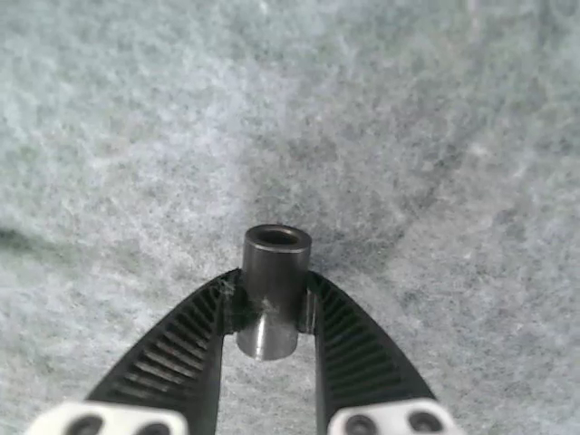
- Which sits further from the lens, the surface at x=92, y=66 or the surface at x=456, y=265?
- the surface at x=456, y=265
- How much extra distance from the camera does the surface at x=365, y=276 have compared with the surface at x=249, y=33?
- 1.2 in
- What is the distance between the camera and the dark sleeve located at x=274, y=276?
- 4.2 in
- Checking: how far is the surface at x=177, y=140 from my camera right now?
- 4.5 in
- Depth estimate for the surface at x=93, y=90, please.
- 4.3 in
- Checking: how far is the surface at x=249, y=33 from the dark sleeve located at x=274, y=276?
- 2.5 in
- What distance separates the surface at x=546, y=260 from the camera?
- 5.0 in
